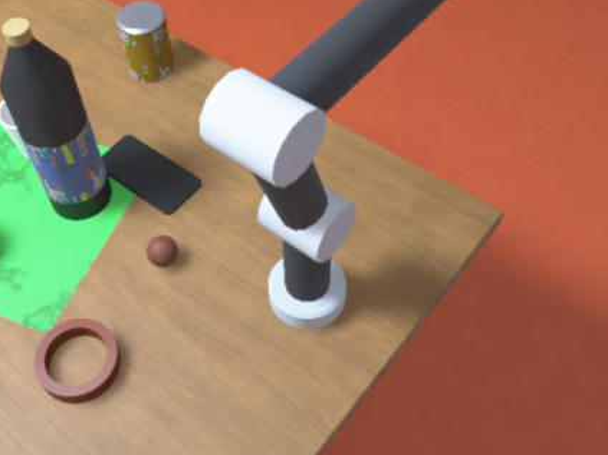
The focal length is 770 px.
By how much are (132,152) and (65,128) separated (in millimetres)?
204

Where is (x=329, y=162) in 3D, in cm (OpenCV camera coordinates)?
(3.6, -9.2, 109.2)

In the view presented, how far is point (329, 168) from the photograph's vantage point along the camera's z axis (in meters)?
1.09

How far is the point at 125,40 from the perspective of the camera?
1117 millimetres

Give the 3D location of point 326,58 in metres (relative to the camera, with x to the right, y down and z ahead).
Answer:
(0.020, -0.145, 0.657)

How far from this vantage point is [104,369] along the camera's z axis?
2.910ft

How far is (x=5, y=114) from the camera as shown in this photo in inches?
41.62

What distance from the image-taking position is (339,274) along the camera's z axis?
37.33 inches

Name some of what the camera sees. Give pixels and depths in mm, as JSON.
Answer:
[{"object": "bottle", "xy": [53, 124], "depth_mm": 877}, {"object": "phone", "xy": [150, 174], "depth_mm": 1071}]

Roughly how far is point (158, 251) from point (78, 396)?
8.01 inches

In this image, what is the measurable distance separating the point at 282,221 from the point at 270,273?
17.9cm

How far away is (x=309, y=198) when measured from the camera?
73.1 centimetres

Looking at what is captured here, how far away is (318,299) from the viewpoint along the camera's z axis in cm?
92.8

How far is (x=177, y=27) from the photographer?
217.8 centimetres
